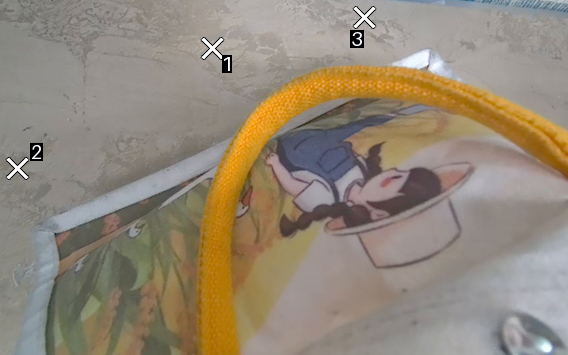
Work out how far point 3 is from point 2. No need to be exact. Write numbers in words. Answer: forty-three centimetres
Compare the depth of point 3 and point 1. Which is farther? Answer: point 3
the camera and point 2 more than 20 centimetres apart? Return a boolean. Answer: true
